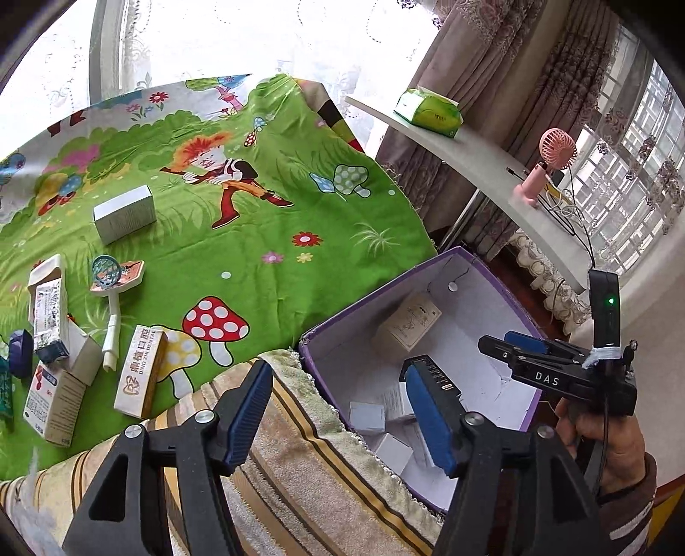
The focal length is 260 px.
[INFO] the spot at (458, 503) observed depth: 1.7 in
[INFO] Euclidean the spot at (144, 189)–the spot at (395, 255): 13.5 in
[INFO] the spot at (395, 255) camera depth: 13.2 in
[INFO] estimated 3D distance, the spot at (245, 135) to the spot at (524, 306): 69.0 in
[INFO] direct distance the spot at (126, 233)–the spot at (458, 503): 15.1 in
